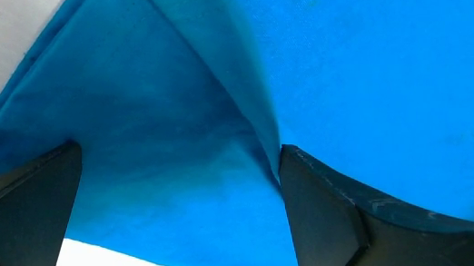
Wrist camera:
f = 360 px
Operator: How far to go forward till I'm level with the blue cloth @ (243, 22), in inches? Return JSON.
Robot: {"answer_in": 1.2}
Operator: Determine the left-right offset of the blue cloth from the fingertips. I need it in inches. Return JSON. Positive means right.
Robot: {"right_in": 1.0}
